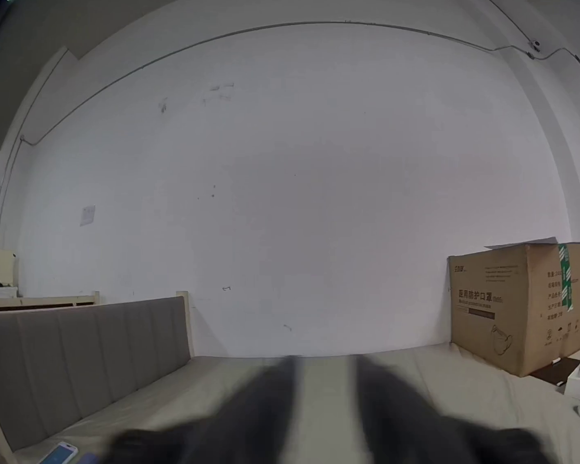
1. Point [147, 127] is it farther from camera than point [443, 90]? True or false?
true
2. Say the depth of point [324, 427]. Measure in feet. Tell me briefly.
Maybe 1.5 feet.
3. How much distance separates the camera from point [350, 434], in feet? Tell me briefly.
Depth: 1.4 feet.
4. Report the depth value at point [188, 336]. Measure in feet. Tell me briefly.
Somewhere near 3.9 feet.
5. Along the viewing direction, how far away is point [177, 234], in feet? Tell me briefly.
4.4 feet, roughly.
6. How long would a straight line from point [344, 134] to point [177, 234] be, in feet? Tell me briefly.
Best guess: 3.9 feet.
7. Can you tell how far point [344, 134] is from the camera, in feet? Tell me briefly.
4.3 feet, roughly.
